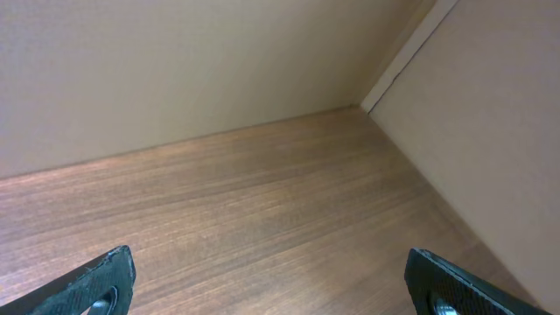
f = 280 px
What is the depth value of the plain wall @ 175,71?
about 38.0 centimetres
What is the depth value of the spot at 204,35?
about 35.9 centimetres
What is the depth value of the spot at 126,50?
about 32.3 centimetres
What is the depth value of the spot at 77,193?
about 40.1 centimetres
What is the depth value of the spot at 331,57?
about 52.4 centimetres
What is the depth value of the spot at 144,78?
about 36.5 centimetres
